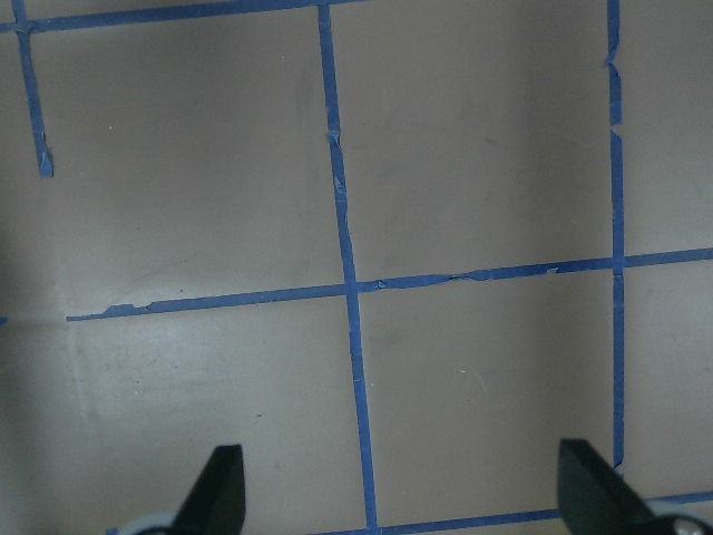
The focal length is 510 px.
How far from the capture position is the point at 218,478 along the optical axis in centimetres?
12.5

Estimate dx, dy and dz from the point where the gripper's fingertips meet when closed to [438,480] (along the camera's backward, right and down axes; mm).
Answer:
(-326, 60, 145)

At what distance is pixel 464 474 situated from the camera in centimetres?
48.5

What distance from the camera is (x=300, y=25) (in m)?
0.416

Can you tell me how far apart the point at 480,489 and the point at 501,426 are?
6.7 centimetres

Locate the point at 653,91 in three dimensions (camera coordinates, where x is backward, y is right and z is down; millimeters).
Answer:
(-434, 245, -146)

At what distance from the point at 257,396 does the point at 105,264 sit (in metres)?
0.175

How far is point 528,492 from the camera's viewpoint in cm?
49.0

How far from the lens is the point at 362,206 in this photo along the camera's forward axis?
1.449 ft

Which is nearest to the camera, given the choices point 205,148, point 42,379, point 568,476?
point 568,476

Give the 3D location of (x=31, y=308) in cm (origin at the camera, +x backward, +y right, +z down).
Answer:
(-44.7, -28.9, 3.8)

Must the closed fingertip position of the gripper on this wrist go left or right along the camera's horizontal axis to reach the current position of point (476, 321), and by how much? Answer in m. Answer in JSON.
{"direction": "right", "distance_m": 0.090}

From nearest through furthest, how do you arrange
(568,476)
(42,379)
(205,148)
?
1. (568,476)
2. (205,148)
3. (42,379)

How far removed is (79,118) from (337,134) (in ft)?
0.695

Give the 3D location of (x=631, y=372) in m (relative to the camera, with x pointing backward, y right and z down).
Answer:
(-0.474, 0.247, 0.100)

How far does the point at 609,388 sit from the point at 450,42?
13.37 inches

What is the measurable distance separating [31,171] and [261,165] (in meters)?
0.191

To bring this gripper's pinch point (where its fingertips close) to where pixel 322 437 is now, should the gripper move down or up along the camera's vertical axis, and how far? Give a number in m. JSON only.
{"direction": "down", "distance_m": 0.100}

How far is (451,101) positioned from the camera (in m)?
0.430

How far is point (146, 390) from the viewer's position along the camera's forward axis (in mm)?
462

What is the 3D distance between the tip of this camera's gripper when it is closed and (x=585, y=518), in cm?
5.5

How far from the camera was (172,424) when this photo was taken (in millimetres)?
468

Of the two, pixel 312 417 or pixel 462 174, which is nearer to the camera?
pixel 462 174

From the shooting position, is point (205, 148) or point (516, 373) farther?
point (516, 373)

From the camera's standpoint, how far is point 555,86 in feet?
1.412

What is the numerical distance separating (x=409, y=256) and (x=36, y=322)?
331 millimetres
